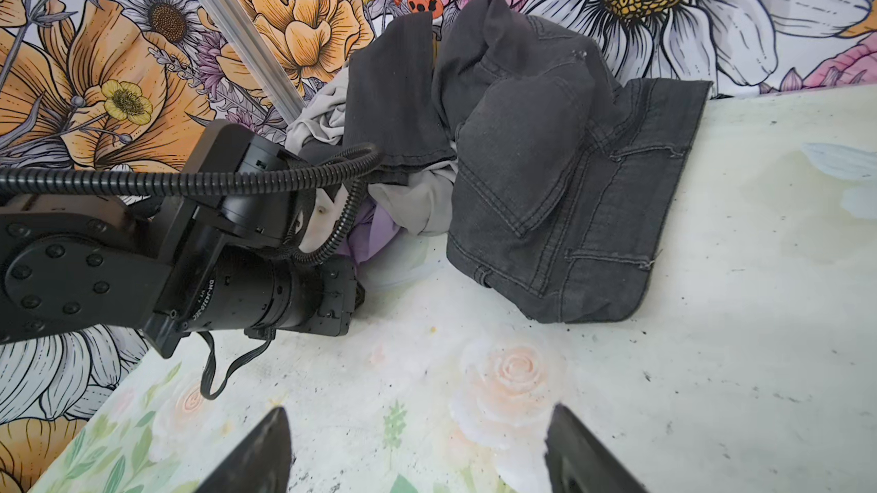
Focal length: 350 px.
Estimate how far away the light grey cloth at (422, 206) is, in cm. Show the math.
Real span ≈ 7.1 cm
Edges: (411, 173), (431, 234)
Span in pixels = sqrt((431 - 411)^2 + (234 - 173)^2) = 64 px
Distance from the camera = focal length * real span / span in pixels = 350 * 7.1 / 64 = 38.8 cm
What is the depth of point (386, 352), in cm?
33.6
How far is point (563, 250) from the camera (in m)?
0.286
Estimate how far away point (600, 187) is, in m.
0.321
